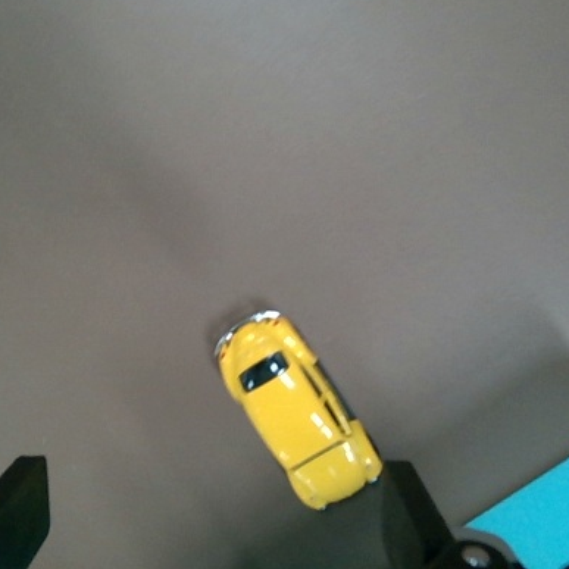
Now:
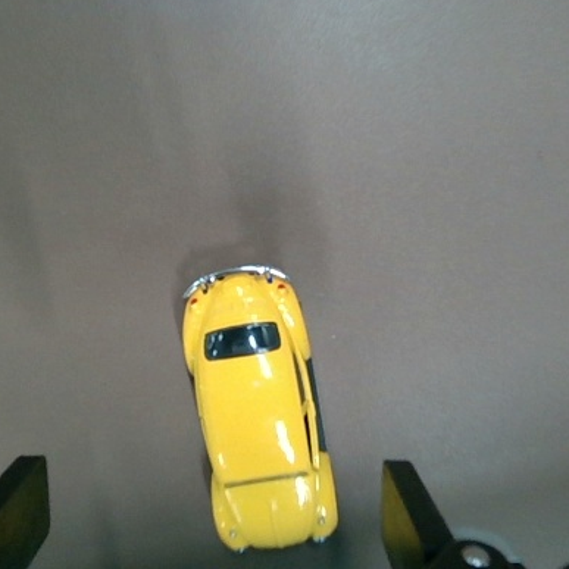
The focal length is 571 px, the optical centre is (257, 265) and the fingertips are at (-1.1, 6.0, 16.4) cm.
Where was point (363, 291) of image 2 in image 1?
[336, 301]
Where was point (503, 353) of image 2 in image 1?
[453, 303]
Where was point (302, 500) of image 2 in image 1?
[350, 458]
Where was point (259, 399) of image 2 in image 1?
[291, 404]
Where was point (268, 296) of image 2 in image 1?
[270, 333]
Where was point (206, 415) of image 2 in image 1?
[260, 429]
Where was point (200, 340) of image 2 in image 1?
[237, 381]
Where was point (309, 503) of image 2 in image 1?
[356, 459]
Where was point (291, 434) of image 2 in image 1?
[323, 418]
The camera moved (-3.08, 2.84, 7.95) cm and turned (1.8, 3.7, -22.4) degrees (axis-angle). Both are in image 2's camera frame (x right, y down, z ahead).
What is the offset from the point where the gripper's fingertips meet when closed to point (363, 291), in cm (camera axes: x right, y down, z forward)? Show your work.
Same point in image 1: (336, 301)
Lens distortion: small
Without the rotation = (336, 301) rotated by (-1.8, -3.7, 22.4) degrees = (277, 339)
Parallax in x = 277 − 363 = -86 px
Pixels from centre = 277 − 257 = 20 px
Depth = (focal length × move right − pixels from centre × move ahead) / parallax = (571 × (-3.08) − 20 × 7.95) / (-86) = (-1758.68 − 159) / (-86) = -1917.68 / (-86) = 22.3 cm
Right of the camera = (x − centre x) × depth / focal length = (363 − 257) × 22.3 / 571 = 4.1 cm
Down from the camera = (y − centre y) × depth / focal length = (291 − 265) × 22.3 / 571 = 1.0 cm
From the fingertips = (right, down, depth) − fingertips = (4.1, 1.0, 22.3) − (-1.1, 6.0, 16.4) = (5.2, -5.0, 5.9) cm
Is that point where the fingertips would close? no
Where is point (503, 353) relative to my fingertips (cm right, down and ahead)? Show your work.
Same point in image 1: (453, 303)
Lens distortion: small
Without the rotation = (453, 303) rotated by (-1.8, -3.7, 22.4) degrees = (382, 384)
Parallax in x = 382 − 503 = -121 px
Pixels from centre = 382 − 257 = 125 px
Depth = (focal length × move right − pixels from centre × move ahead) / parallax = (571 × (-3.08) − 125 × 7.95) / (-121) = (-1758.68 − 993.75) / (-121) = -2752.43 / (-121) = 22.7 cm
Right of the camera = (x − centre x) × depth / focal length = (503 − 257) × 22.7 / 571 = 9.8 cm
Down from the camera = (y − centre y) × depth / focal length = (353 − 265) × 22.7 / 571 = 3.5 cm
From the fingertips = (right, down, depth) − fingertips = (9.8, 3.5, 22.7) − (-1.1, 6.0, 16.4) = (10.9, -2.5, 6.3) cm
Is that point where the fingertips would close? no
